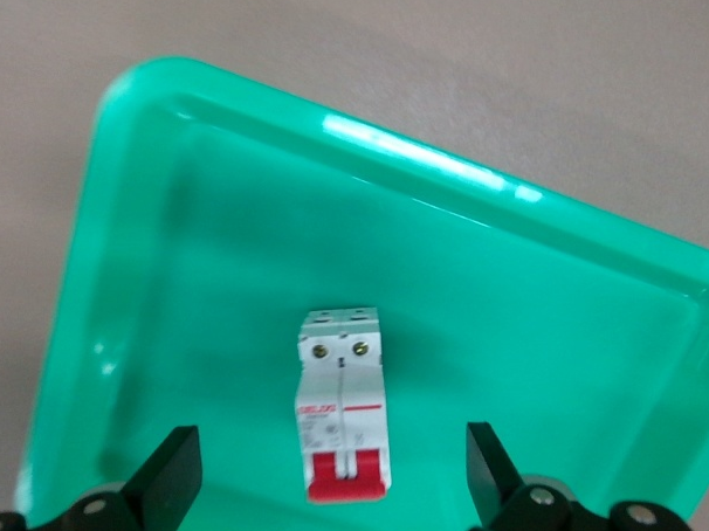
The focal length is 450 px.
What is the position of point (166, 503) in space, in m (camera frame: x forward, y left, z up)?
(0.124, 0.052, -0.066)

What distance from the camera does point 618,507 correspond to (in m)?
0.098

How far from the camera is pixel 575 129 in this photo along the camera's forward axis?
0.707 ft

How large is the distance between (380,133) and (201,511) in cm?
23.8

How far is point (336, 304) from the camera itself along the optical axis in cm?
23.8

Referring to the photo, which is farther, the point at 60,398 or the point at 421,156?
the point at 60,398

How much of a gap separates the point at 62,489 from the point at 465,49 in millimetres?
302

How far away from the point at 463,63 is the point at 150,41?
5.76 inches

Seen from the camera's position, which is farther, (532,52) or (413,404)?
(413,404)

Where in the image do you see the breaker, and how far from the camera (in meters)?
(343, 399), 0.182 meters

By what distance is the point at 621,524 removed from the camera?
0.092m

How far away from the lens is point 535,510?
98mm

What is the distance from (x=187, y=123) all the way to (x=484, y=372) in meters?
0.197

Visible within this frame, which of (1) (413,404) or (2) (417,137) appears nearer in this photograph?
(2) (417,137)

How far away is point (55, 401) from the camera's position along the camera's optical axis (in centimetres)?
22.3

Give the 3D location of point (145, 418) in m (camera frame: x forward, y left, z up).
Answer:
(0.255, 0.118, -0.086)

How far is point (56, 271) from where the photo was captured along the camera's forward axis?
0.781 ft

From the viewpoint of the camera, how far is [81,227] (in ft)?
0.666
